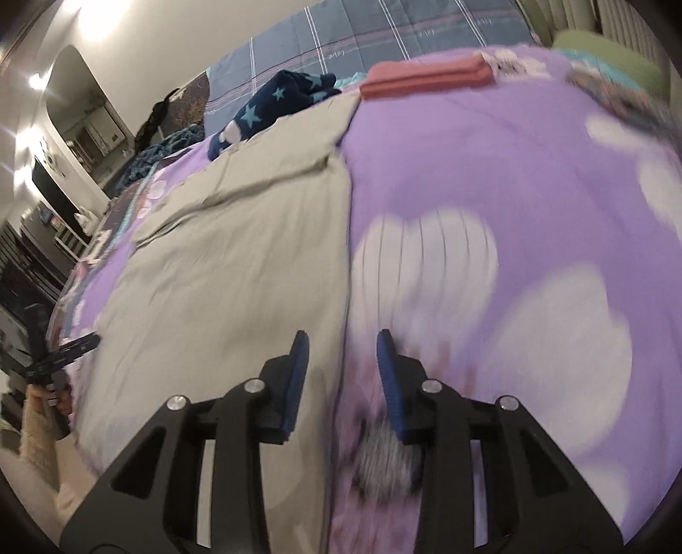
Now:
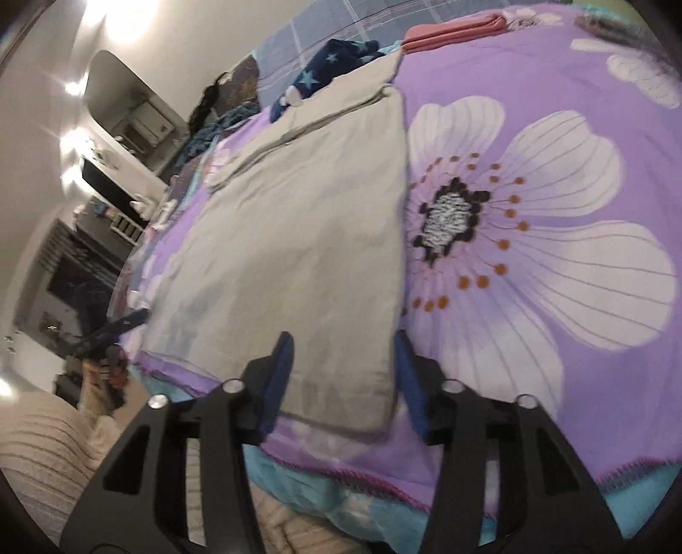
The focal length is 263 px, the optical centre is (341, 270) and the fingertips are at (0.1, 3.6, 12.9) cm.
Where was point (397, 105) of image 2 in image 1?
[343, 195]
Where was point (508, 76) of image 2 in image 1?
[506, 177]
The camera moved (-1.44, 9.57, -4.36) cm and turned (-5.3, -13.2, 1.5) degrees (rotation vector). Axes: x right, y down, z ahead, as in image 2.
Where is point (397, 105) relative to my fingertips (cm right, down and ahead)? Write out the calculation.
In image 1: (343, 195)
Lens distortion: too large to triangulate
Estimated depth ~ 22.0 cm
Right of the camera ~ 5.6 cm
Down from the camera ~ -16.4 cm
From the fingertips = (right, down, depth) - fingertips = (5.6, -16.4, 22.0) - (0.1, 3.6, 12.9) = (5.5, -20.0, 9.1) cm
Would closing now pinch that exact spot? no
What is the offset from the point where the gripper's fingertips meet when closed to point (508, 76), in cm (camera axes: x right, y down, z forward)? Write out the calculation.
In image 1: (506, 177)
Lens distortion: too large to triangulate
Estimated depth ~ 14.5 cm
Right of the camera ~ 14.6 cm
Down from the camera ~ -17.0 cm
From the fingertips = (right, down, depth) - fingertips = (14.6, -17.0, 14.5) - (0.1, 3.6, 12.9) = (14.5, -20.6, 1.6) cm
Would closing now pinch that exact spot? no
